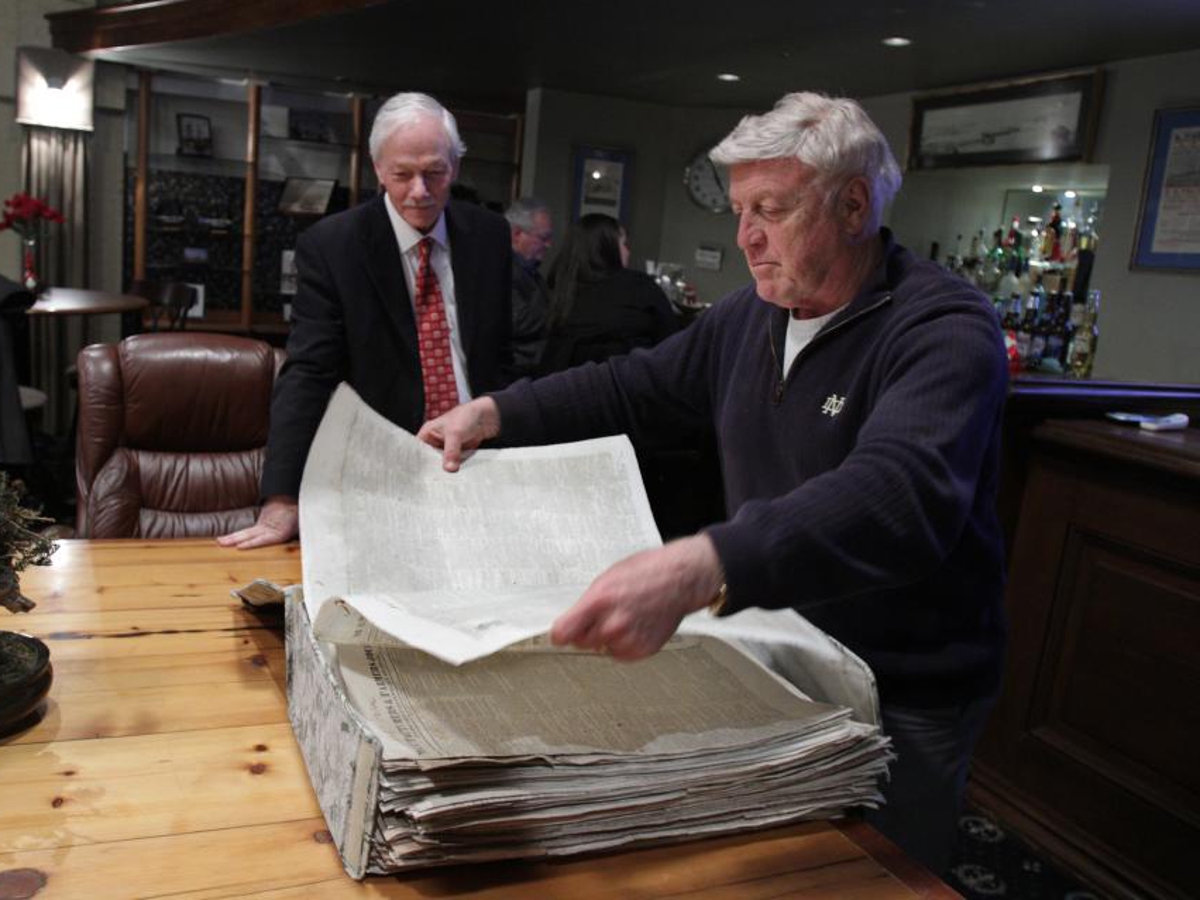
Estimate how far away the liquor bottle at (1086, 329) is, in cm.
391.2
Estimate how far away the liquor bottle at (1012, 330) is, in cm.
456.6
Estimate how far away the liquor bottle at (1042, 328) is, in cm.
401.6
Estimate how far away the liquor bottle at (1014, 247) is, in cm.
557.4
